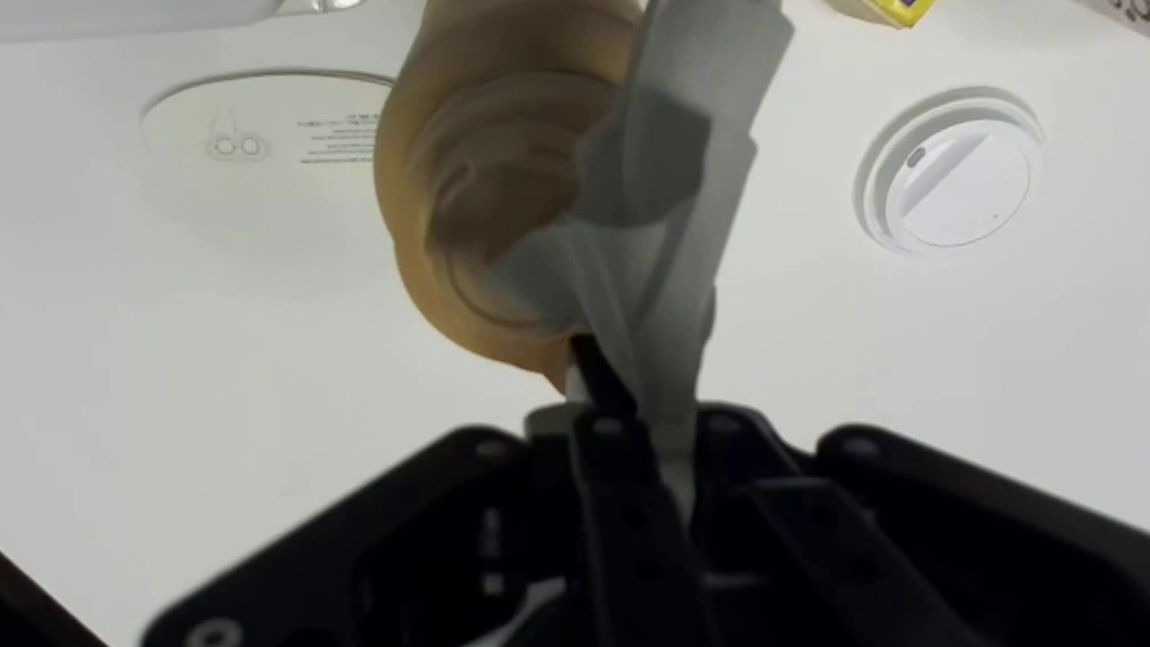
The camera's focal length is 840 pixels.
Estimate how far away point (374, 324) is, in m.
0.483
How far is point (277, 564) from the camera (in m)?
0.096
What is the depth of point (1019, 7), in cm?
38.4
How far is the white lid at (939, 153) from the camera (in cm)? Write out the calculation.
Actual size ≈ 7.8 cm
Edge pixels: (914, 106), (985, 237)
Size in pixels = √((985 − 914)² + (237 − 106)²) = 149 px
Depth = focal length × actual size / size in pixels = 840 × 7.8 / 149 = 44.0 cm
